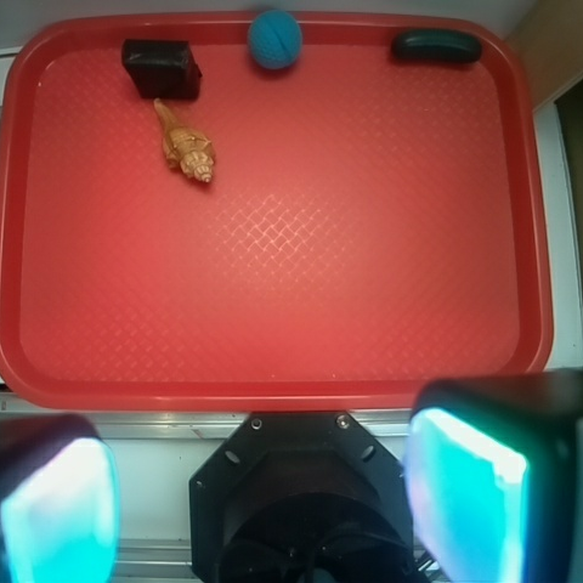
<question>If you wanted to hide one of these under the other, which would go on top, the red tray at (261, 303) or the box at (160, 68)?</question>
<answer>the red tray</answer>
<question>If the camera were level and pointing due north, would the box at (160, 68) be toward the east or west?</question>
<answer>west</answer>
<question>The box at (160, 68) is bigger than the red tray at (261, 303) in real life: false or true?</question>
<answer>false</answer>
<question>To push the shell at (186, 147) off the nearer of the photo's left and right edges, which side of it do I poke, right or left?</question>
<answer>right</answer>
